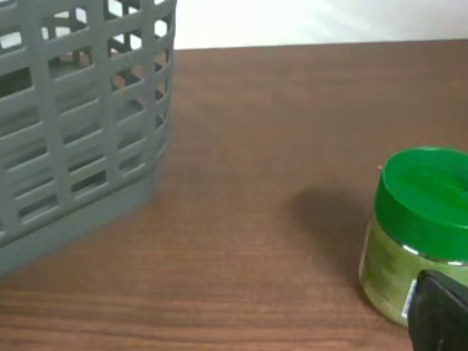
Does reaching the green-lidded jar mean moving the hand left or right?
Right.
How far in front of the tool tip does the green-lidded jar sit along the tool axis, ignoring sideways offset? In inches, please.
Roughly 4.8 inches.
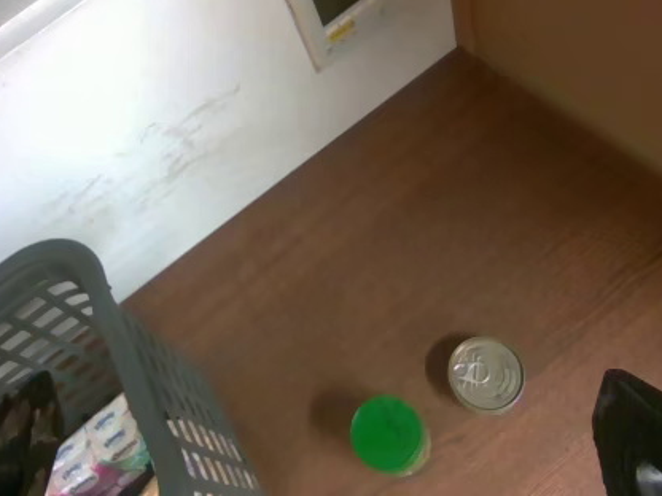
Does reaching the green-lidded jar mean moving the hand left or right?
Right.
How far in front of the tool tip does the green-lidded jar sit along the tool axis, ignoring sideways offset? In inches, please.
Roughly 10.6 inches.
